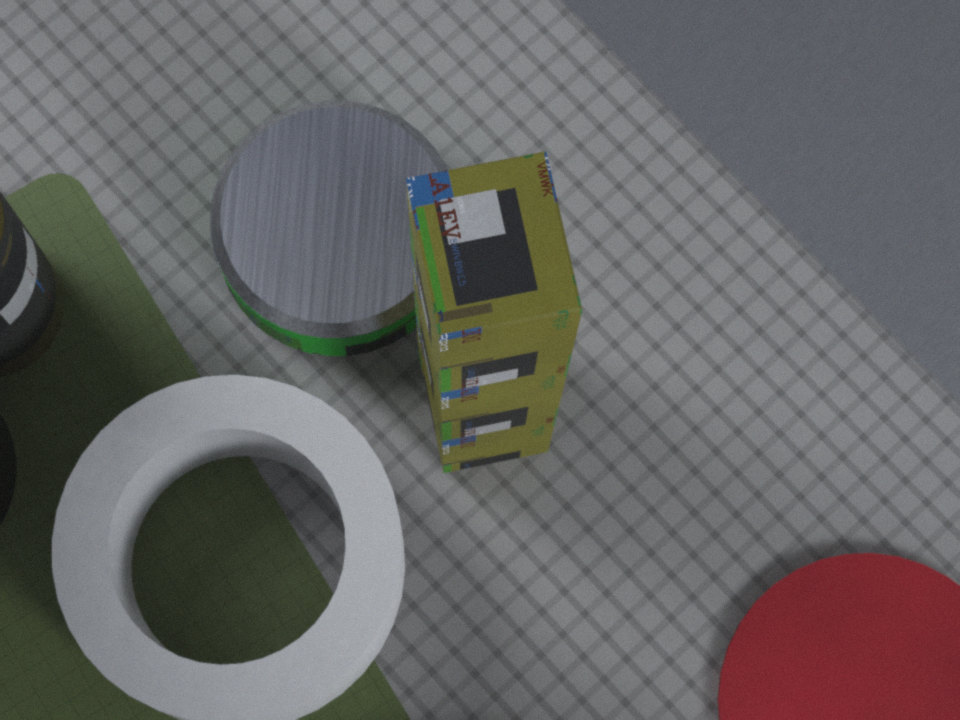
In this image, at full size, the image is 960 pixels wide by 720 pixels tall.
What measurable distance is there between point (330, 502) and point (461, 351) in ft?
0.593

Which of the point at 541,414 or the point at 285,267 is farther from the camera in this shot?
the point at 285,267

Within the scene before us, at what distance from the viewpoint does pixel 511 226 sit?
51.2 centimetres

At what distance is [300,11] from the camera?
732mm

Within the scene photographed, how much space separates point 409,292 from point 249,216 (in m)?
0.061

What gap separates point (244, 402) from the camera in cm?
64.9

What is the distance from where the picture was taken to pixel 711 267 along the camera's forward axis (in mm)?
712

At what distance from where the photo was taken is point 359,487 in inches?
25.30

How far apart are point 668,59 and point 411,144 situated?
1033 millimetres

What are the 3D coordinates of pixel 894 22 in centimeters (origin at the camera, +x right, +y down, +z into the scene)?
(35.2, -28.7, 169.5)

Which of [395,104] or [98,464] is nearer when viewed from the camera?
[98,464]

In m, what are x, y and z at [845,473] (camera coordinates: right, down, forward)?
(0.127, 0.040, 0.695)

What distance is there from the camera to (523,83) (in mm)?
727

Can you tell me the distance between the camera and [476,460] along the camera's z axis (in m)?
0.682

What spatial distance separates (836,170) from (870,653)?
3.390ft

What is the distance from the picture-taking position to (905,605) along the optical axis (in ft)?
2.232

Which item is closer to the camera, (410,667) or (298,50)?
(410,667)
